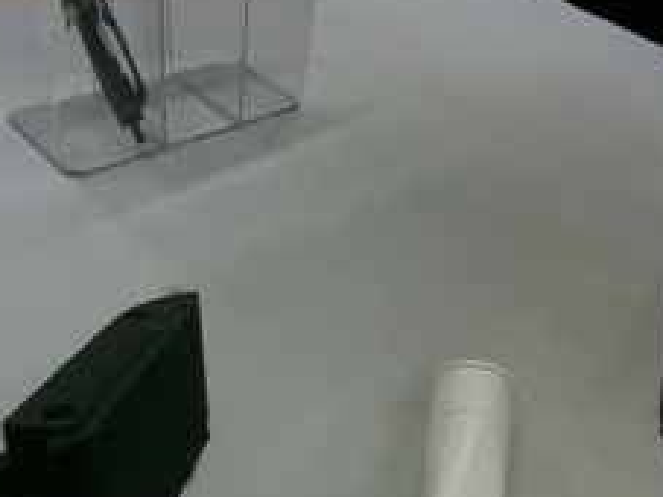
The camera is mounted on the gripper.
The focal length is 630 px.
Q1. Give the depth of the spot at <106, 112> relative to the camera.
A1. The camera sees the spot at <106, 112> at a depth of 25 cm.

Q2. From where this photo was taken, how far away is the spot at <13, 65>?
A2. In this image, the depth of the spot at <13, 65> is roughly 26 cm.

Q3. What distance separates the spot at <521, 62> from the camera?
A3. The spot at <521, 62> appears at a camera distance of 44 cm.

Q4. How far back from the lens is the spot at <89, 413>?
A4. Seen from the camera, the spot at <89, 413> lies at a depth of 7 cm.

